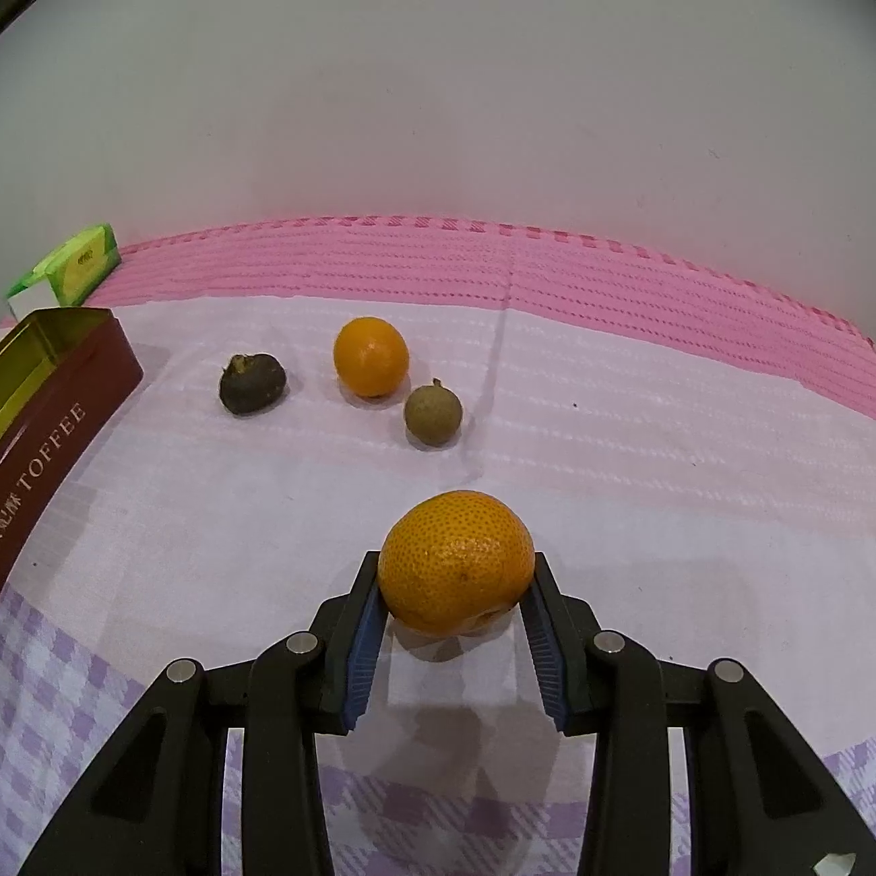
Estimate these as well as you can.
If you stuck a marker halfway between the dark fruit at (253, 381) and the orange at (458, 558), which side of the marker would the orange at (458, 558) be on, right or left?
right
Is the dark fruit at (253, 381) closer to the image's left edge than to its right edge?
yes
